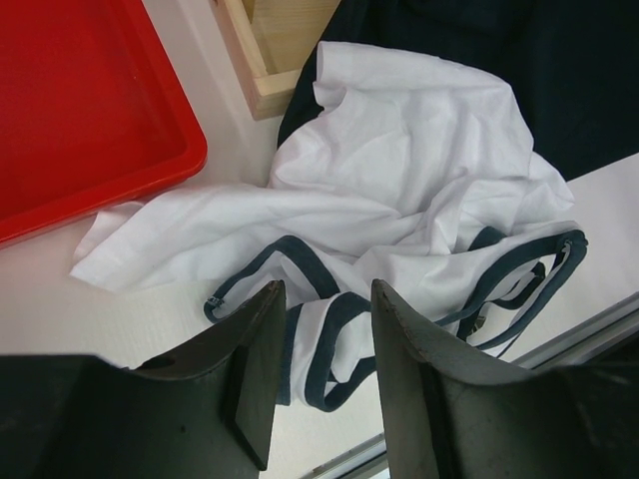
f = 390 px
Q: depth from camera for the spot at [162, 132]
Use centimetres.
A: 33.7 centimetres.
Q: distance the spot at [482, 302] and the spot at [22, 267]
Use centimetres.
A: 35.9 centimetres.
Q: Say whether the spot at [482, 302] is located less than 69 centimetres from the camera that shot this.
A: Yes.
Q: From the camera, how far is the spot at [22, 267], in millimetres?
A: 300 millimetres.
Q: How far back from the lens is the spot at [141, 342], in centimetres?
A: 31.5 centimetres.
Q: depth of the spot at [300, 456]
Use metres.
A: 0.336 metres.
